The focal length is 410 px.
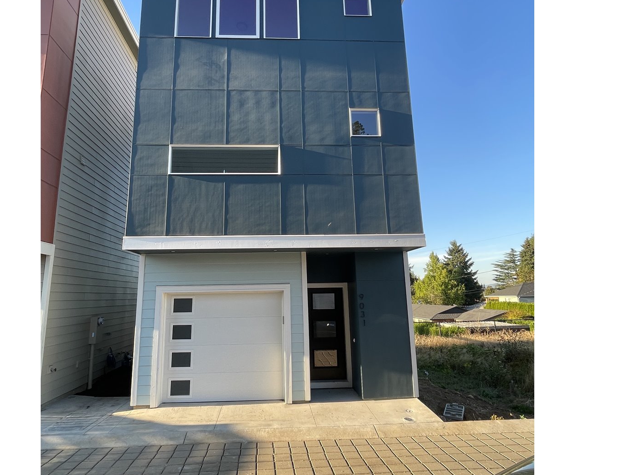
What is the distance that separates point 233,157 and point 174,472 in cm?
517

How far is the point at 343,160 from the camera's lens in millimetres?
7745

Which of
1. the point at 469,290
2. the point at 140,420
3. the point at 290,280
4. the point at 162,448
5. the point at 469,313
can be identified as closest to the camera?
the point at 162,448

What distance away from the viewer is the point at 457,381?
982 centimetres

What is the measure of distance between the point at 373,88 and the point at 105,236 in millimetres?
7283

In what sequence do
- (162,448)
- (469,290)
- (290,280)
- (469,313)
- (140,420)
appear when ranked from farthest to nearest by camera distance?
1. (469,290)
2. (469,313)
3. (290,280)
4. (140,420)
5. (162,448)

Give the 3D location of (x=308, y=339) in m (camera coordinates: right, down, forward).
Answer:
(-0.16, 1.83, 7.50)

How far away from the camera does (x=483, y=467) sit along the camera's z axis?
4697mm

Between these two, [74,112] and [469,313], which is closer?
[74,112]

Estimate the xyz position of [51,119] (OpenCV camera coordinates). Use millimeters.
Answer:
(-5103, -2270, 7550)

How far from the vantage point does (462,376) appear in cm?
1034

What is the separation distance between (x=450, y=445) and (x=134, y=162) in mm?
6573

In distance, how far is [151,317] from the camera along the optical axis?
7.11m

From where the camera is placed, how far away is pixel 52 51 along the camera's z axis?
24.5 ft

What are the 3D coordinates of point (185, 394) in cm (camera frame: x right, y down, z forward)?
(-229, 274, 720)

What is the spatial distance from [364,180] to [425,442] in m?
4.32

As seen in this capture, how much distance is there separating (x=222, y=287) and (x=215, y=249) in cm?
77

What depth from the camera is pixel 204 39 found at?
7856 mm

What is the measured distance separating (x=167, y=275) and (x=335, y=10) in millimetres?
6290

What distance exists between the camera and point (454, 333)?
776 inches

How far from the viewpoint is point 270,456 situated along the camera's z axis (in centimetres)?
494

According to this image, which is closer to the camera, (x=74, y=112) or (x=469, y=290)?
(x=74, y=112)

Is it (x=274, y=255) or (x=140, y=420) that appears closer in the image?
(x=140, y=420)
